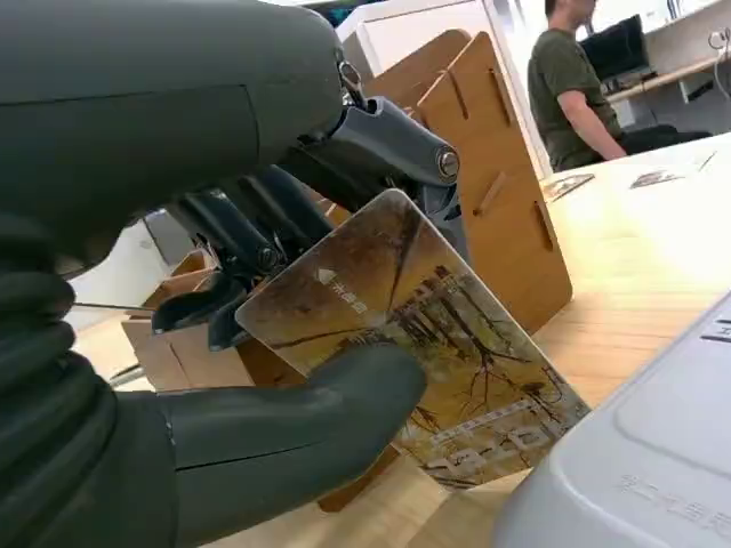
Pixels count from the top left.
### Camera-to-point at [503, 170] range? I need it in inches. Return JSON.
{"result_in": 8.7}

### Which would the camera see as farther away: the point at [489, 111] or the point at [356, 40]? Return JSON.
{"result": "point at [356, 40]"}

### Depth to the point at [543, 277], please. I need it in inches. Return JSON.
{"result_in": 9.2}

